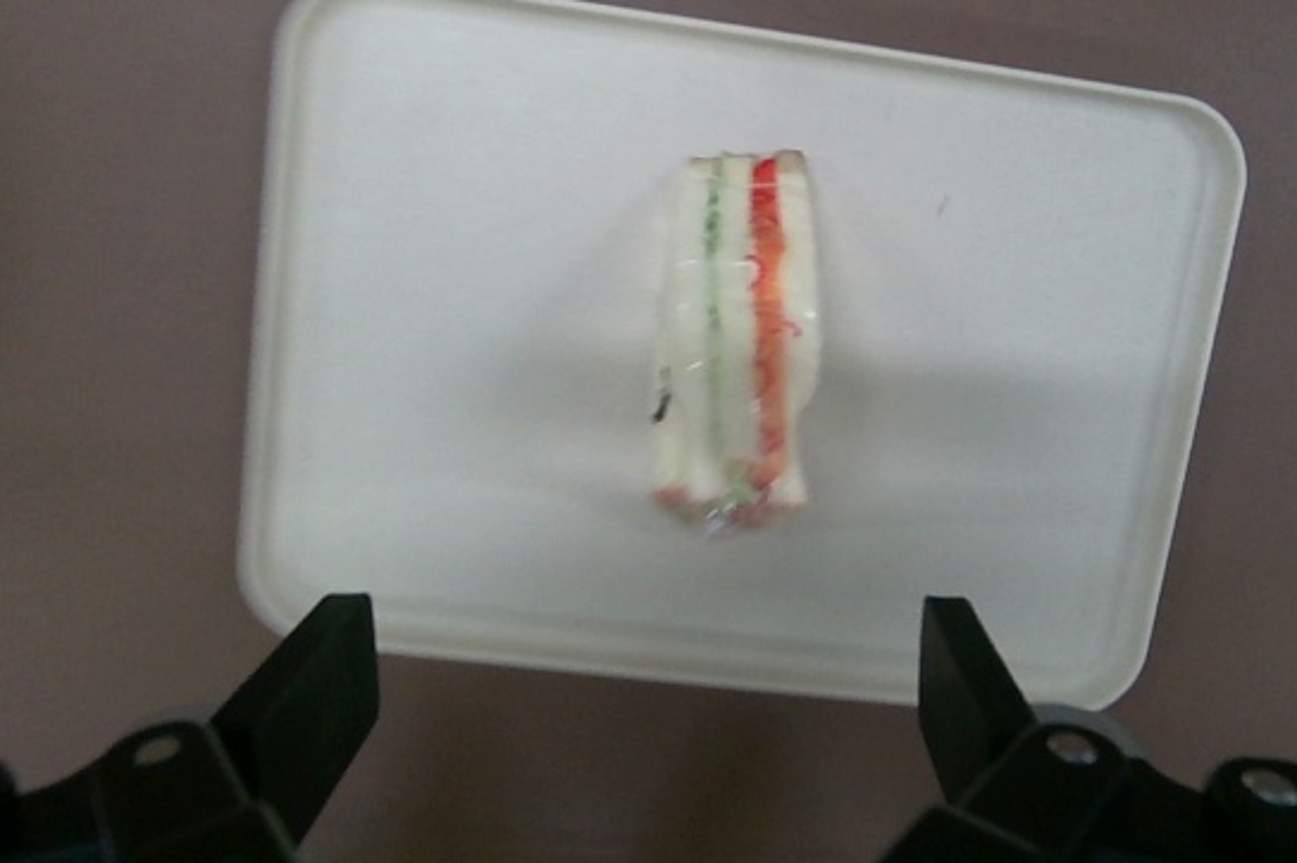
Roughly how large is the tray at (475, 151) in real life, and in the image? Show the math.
True span ≈ 38.3 cm
Opposite edges: (259, 292), (1190, 432)
Apparent span = sqrt((1190 - 259)^2 + (432 - 292)^2) = 941 px
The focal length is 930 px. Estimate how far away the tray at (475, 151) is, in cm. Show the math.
Distance = focal length * true span / apparent span = 930 * 38.3 / 941 = 37.9 cm
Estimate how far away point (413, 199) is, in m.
0.36
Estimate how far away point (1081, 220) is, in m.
0.37
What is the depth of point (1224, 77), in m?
0.37
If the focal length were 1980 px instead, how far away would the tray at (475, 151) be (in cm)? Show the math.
Distance = focal length * true span / apparent span = 1980 * 38.3 / 941 = 80.6 cm
